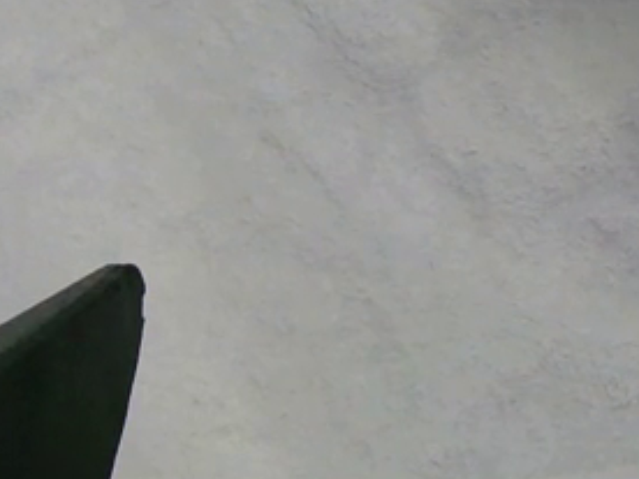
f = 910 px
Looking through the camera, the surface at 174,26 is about 12.6 in away.
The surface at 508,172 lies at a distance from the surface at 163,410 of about 8.4 in.
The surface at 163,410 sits 16.5 in from the camera.
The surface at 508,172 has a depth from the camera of 10.8 in.
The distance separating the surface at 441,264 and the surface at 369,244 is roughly 1.1 in.
